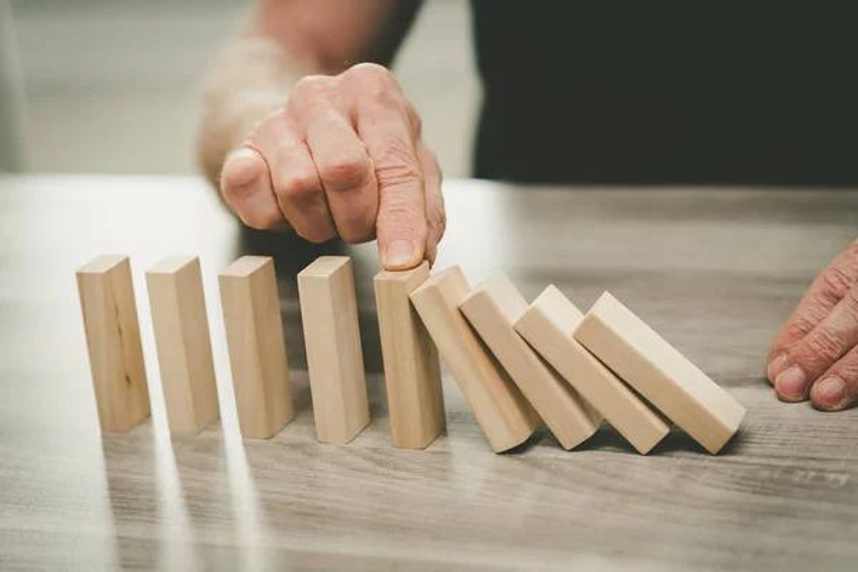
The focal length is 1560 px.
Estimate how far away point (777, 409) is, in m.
0.63
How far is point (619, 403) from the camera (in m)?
0.59
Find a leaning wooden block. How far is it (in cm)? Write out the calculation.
Location: (333, 349)
Opposite edges: (323, 256), (343, 442)
Span in pixels = sqrt((343 - 323)^2 + (442 - 256)^2) = 187 px
Actual span: about 7.5 cm
Distance = focal length * actual span / span in pixels = 1560 * 7.5 / 187 = 62.6 cm
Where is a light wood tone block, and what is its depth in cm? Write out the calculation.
Location: (474, 362)
Opposite edges: (429, 279), (518, 444)
Span in pixels = sqrt((518 - 429)^2 + (444 - 279)^2) = 187 px
Actual span: about 7.3 cm
Distance = focal length * actual span / span in pixels = 1560 * 7.3 / 187 = 60.9 cm
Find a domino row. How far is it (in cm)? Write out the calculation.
Location: (415, 325)
Opposite edges: (89, 331), (741, 411)
Span in pixels = sqrt((741 - 89)^2 + (411 - 331)^2) = 657 px
Actual span: about 25.9 cm
Distance = focal length * actual span / span in pixels = 1560 * 25.9 / 657 = 61.5 cm
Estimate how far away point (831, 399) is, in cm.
62.3
